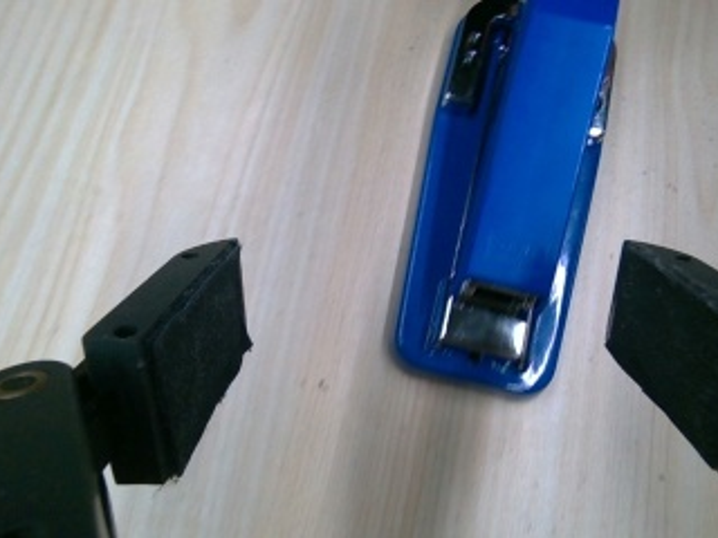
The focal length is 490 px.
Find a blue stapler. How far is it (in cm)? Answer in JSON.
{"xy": [519, 126], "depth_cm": 12.2}
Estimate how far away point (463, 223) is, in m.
0.142
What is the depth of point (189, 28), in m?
0.182
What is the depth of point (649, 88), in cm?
17.8
